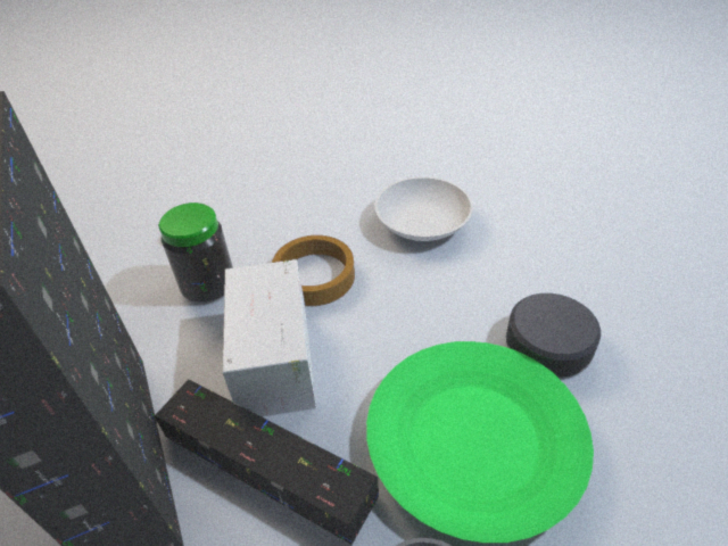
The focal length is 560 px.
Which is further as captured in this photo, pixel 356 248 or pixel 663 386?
pixel 356 248

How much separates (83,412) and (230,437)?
18.2 centimetres

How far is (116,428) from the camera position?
35.0 cm

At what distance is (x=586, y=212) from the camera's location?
0.715 m

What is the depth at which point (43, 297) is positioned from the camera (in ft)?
0.952

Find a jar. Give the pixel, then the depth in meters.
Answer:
[196, 250], 0.571 meters

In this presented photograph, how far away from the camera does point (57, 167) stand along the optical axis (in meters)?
0.839

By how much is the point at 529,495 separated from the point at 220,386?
29.6cm

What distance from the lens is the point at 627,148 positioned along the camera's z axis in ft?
2.674

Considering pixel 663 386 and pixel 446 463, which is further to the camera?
pixel 663 386

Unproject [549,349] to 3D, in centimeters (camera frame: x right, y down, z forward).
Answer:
(17.1, 7.0, 51.9)

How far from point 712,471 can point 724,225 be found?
0.345 metres

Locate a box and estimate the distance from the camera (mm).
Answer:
[266, 339], 490 mm

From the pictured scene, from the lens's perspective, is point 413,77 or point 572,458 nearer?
point 572,458

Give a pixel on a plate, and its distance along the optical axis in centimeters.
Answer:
(480, 441), 48.9 centimeters

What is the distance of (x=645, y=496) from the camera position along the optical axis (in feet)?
1.490

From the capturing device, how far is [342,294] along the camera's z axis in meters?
0.624

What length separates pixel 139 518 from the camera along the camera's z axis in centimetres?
38.4

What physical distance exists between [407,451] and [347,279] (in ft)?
0.678

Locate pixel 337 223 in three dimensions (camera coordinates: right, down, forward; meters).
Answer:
(-0.034, -0.063, 0.718)
